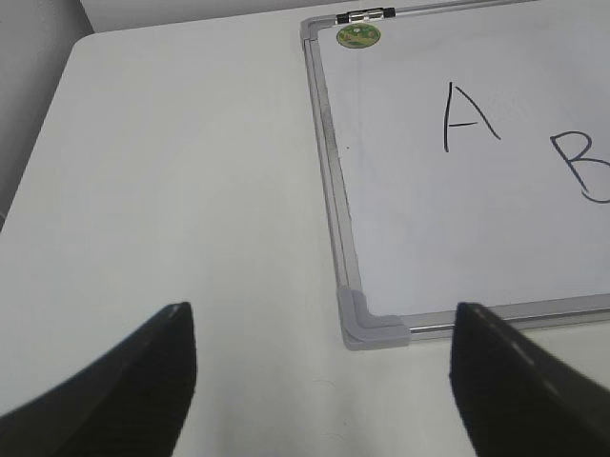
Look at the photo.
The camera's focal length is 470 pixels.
### I need to know: is the point at (247, 355) over 70 cm from the camera? (yes/no)
no

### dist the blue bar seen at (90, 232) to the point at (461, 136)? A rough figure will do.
I can't see the blue bar here.

### What's the camera depth reading for the point at (311, 122)? A rough figure will do.
51 cm

